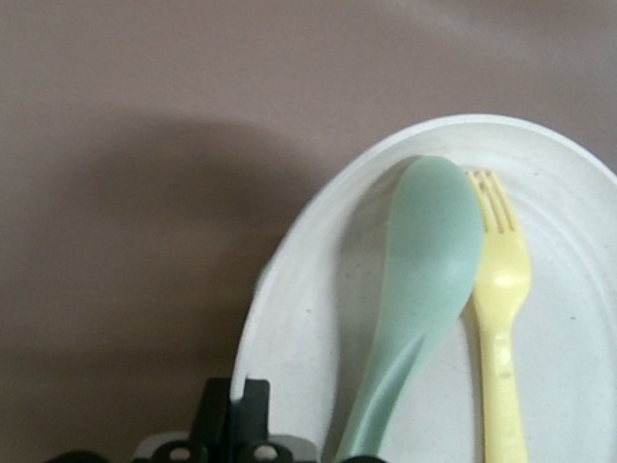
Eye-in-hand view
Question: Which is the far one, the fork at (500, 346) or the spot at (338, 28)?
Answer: the spot at (338, 28)

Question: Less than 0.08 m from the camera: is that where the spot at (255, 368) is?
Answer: no

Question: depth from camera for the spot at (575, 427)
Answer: 22.4 cm

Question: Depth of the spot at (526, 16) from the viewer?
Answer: 36.9 cm

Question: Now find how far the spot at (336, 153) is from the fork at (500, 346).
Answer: 15.2 cm

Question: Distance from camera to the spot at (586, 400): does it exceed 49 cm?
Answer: no

